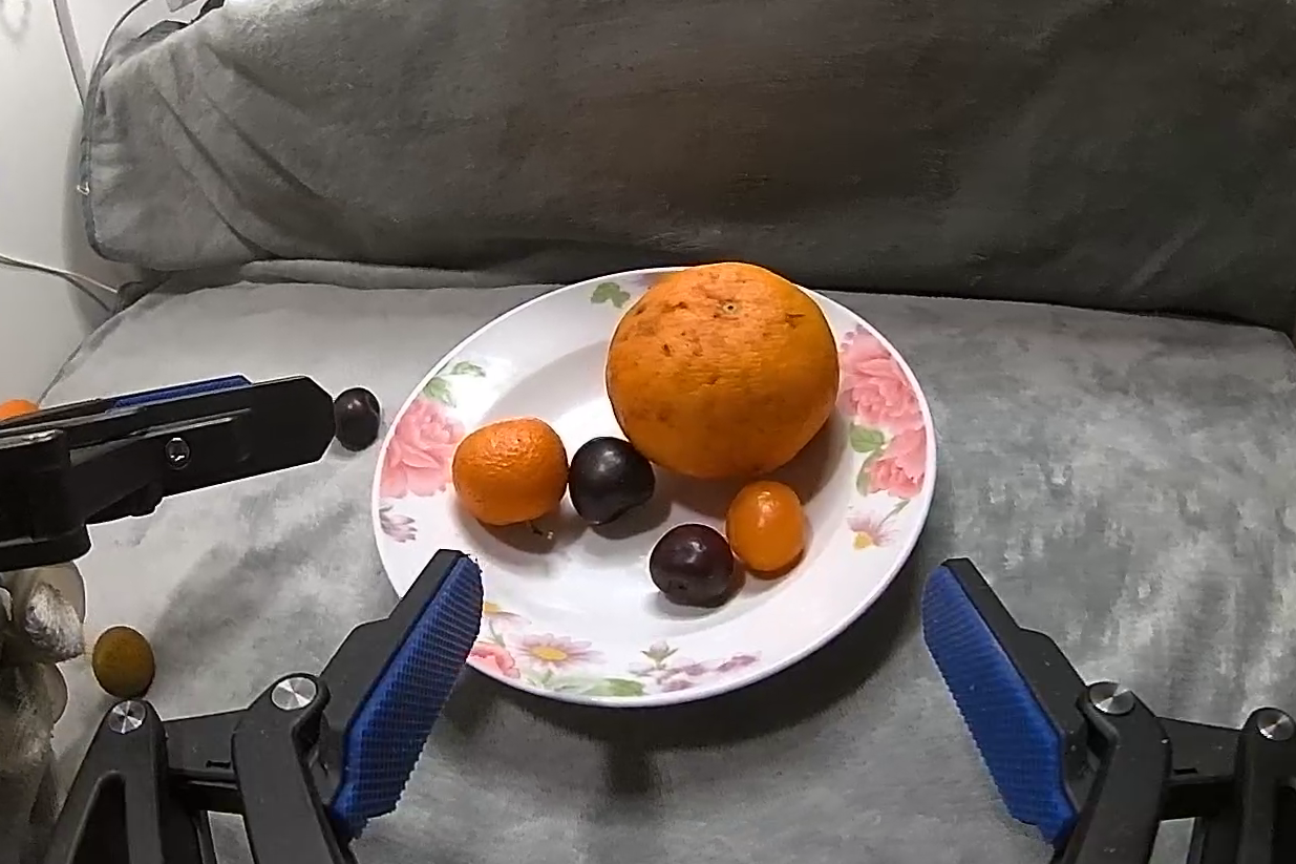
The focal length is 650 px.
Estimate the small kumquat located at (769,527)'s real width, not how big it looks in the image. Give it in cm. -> 2.3 cm wide.
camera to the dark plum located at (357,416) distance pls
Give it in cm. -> That's 24.2 cm.
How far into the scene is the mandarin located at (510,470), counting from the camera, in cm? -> Depth: 18.6 cm.
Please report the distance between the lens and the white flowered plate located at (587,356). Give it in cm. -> Its depth is about 25.4 cm.
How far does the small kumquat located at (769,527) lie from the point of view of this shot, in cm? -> That's 17.7 cm.
